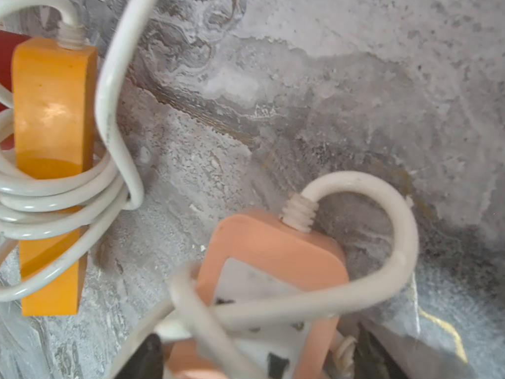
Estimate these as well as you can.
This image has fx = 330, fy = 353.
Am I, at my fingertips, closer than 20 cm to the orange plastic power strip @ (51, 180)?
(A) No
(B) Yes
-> (B)
